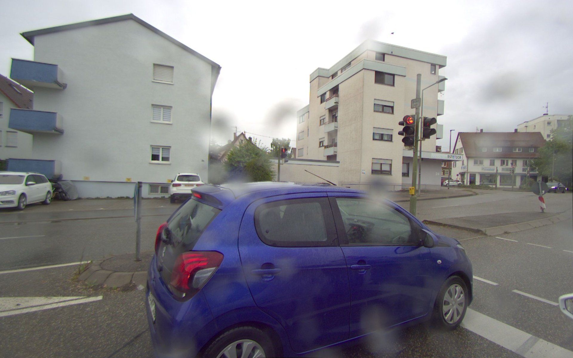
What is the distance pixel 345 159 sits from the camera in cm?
3180

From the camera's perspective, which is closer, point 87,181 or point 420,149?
point 87,181

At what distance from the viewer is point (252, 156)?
58.2 feet

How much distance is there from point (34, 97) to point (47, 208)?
9867 millimetres

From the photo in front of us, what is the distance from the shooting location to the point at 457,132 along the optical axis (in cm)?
7231

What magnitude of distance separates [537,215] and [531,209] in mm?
2433

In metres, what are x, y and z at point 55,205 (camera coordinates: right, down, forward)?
(-9.96, 1.01, 12.54)

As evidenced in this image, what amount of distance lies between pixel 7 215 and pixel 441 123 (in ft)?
125

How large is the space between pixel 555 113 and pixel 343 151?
6585 cm

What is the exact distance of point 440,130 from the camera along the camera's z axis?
34946 millimetres

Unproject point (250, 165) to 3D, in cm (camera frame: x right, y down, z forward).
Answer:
(-219, -88, 1667)

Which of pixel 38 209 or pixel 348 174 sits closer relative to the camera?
pixel 38 209

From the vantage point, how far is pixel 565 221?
413 inches

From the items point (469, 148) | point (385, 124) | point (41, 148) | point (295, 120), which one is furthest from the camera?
point (469, 148)

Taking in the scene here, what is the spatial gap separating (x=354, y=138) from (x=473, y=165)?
51760 millimetres

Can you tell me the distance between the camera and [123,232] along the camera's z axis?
19013 millimetres

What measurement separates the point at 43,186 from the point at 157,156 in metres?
6.91

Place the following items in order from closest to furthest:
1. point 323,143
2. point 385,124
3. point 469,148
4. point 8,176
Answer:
point 8,176 < point 385,124 < point 323,143 < point 469,148

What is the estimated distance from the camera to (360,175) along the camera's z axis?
29353 mm

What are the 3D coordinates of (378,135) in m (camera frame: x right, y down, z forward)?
(10.12, -4.93, 33.23)

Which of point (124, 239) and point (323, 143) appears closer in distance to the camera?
point (124, 239)

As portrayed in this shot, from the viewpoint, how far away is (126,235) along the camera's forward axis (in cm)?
1898

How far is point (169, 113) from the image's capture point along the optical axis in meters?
20.1
